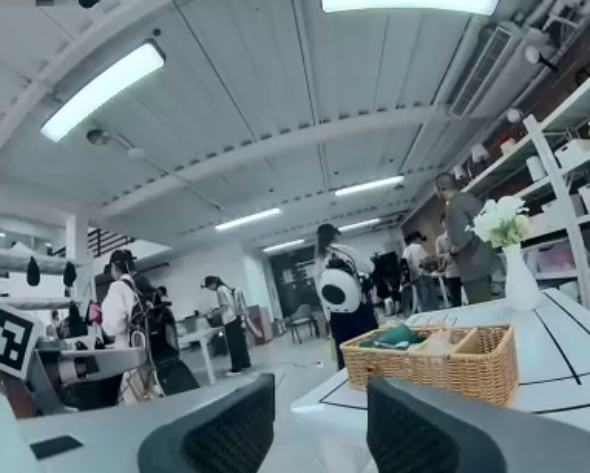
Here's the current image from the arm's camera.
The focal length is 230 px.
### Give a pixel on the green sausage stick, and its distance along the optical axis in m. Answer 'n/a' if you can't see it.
n/a

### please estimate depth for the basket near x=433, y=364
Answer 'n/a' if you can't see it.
About 0.26 m.

